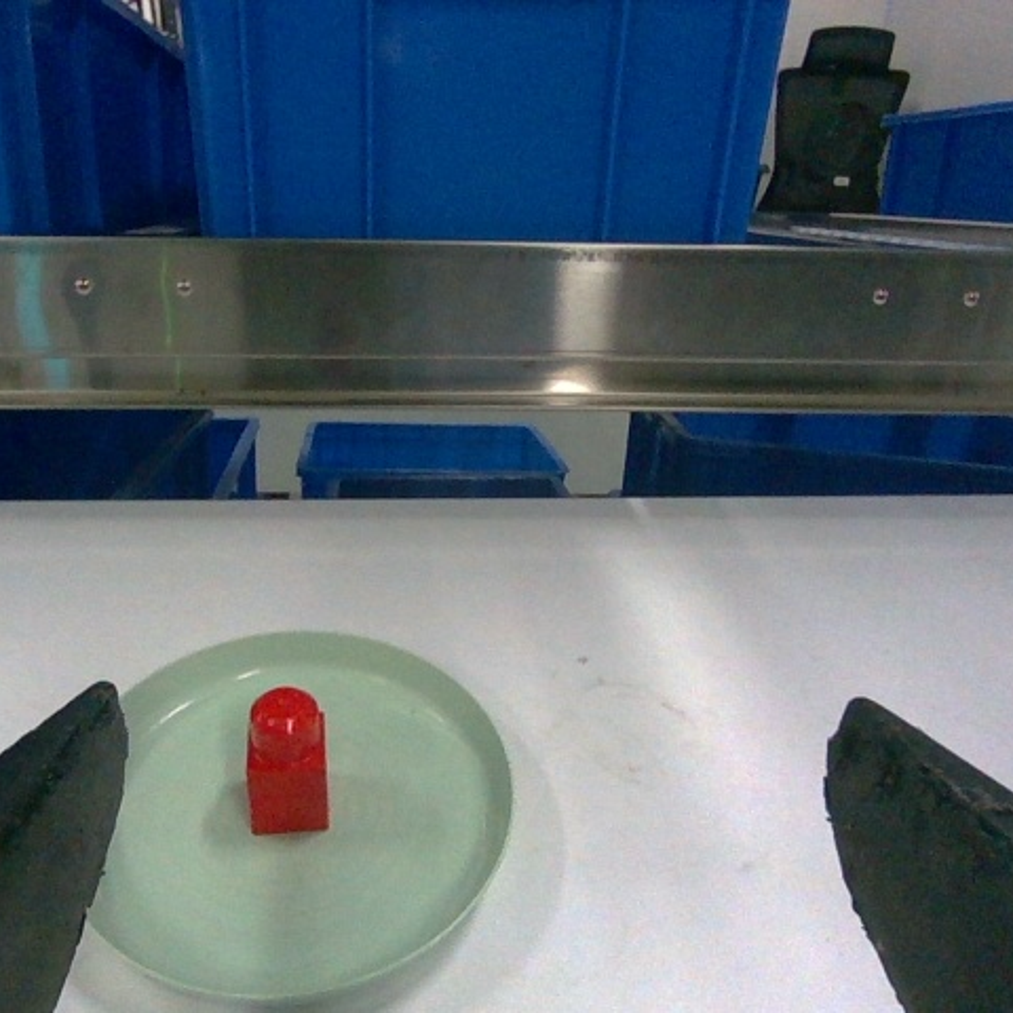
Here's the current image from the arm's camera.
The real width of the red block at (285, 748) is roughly 29 mm.
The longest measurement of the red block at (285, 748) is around 58 mm.
